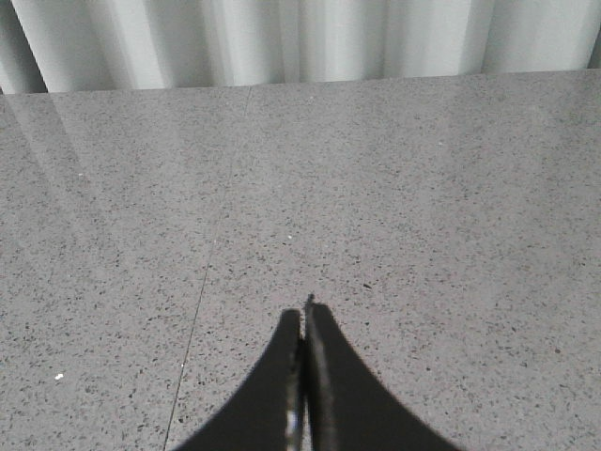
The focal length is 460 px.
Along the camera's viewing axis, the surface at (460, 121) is 51.8 centimeters out.
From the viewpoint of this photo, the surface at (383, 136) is 50.1 centimeters away.
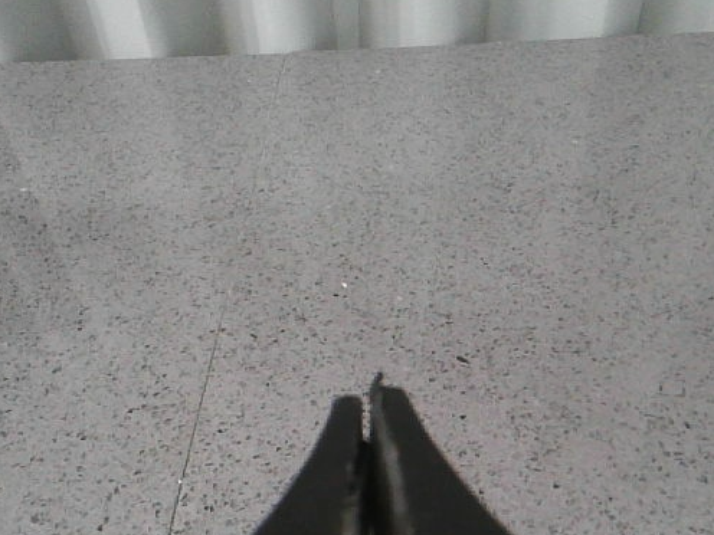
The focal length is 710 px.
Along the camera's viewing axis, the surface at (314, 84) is 56.8 centimeters out.
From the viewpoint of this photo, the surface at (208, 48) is 64.6 centimeters away.
